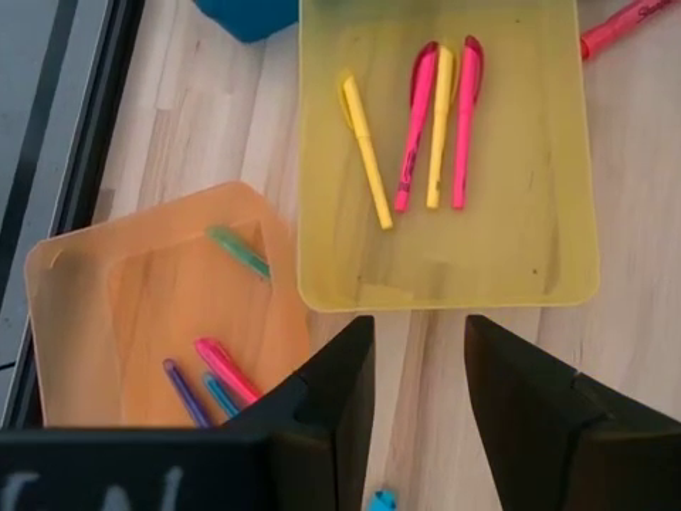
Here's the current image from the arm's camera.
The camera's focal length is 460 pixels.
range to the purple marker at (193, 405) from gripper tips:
31 cm
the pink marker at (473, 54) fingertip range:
31 cm
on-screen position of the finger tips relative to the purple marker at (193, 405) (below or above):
above
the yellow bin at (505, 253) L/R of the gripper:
right
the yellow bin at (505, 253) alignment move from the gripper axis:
right by 8 cm and down by 6 cm
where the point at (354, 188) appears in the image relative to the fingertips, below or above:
above
